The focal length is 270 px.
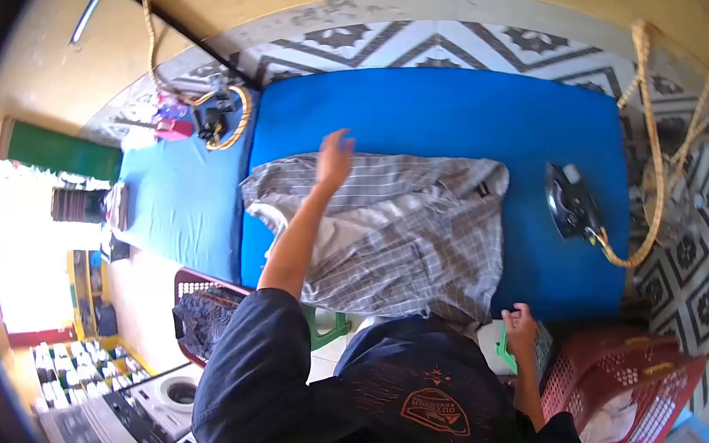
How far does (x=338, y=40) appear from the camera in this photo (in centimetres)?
57.2

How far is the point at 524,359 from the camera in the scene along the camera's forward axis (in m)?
0.402

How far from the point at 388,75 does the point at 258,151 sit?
48.0 centimetres

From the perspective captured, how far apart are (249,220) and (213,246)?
204 mm

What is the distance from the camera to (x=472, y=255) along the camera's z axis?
596 mm

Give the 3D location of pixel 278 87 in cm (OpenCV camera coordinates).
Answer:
(-27.0, -45.0, 80.0)

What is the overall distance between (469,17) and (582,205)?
521mm

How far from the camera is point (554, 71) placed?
491 mm

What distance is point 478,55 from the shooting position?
53.1 cm

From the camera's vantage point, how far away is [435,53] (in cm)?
57.9

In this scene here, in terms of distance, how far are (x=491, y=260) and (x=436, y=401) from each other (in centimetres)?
42.4

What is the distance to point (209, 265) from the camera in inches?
32.97

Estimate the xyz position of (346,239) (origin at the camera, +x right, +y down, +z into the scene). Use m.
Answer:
(-0.021, 0.047, 0.700)

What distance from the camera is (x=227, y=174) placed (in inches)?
32.60

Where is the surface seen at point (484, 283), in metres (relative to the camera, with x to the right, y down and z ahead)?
(0.303, 0.149, 0.563)

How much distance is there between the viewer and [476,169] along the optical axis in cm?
58.2
